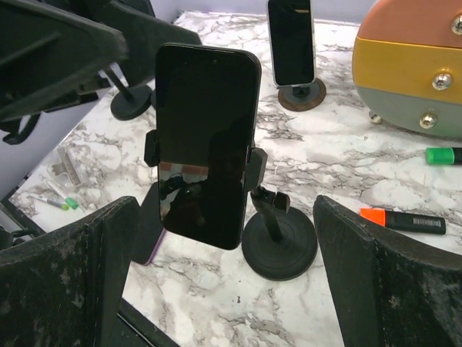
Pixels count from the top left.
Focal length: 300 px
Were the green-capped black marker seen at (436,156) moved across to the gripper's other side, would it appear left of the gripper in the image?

yes

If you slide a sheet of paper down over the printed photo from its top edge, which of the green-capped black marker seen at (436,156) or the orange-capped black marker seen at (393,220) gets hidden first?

the green-capped black marker

